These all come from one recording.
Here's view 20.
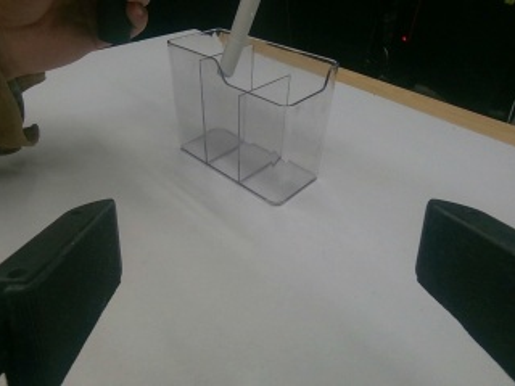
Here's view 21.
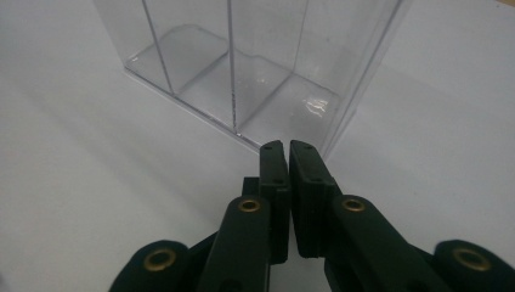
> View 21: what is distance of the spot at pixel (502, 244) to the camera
10.9 centimeters
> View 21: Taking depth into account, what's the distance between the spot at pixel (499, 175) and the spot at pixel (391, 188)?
5.7 centimeters
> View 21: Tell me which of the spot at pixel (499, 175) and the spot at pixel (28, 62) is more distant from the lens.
the spot at pixel (28, 62)
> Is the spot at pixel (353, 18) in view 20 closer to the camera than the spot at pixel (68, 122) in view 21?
nope
